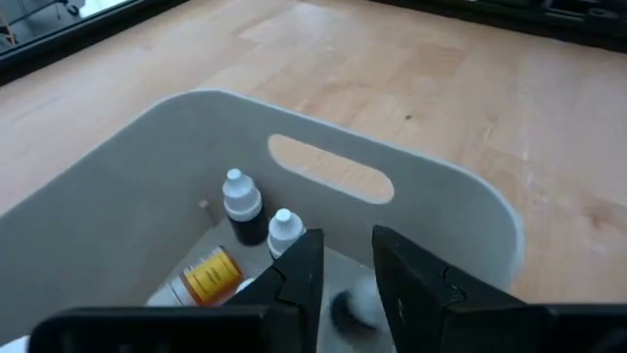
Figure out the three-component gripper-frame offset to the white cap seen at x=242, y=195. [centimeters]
4.2 to the left / 0.2 up / 3.0 forward
